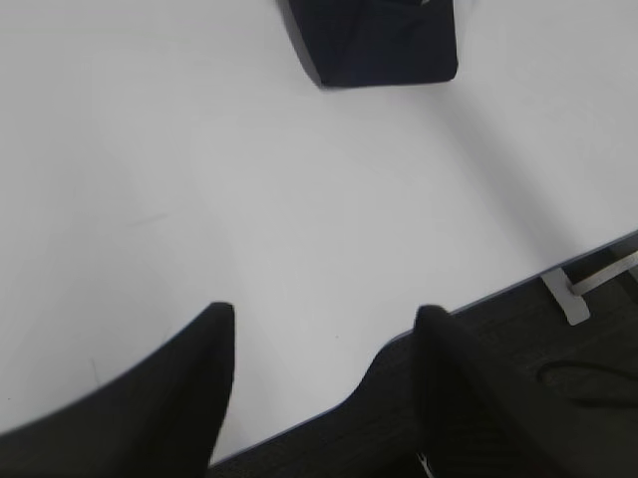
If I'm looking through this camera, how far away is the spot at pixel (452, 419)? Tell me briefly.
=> The depth is 0.092 m.
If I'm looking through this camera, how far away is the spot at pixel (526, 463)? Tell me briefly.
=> The depth is 0.062 m.
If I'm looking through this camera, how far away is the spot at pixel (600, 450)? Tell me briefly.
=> The depth is 0.062 m.
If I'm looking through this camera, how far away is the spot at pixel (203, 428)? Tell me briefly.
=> The depth is 0.094 m.
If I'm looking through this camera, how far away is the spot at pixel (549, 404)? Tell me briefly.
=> The depth is 0.076 m.
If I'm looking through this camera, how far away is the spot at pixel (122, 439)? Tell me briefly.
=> The depth is 0.062 m.
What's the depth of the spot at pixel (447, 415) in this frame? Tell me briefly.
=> Its depth is about 0.095 m.
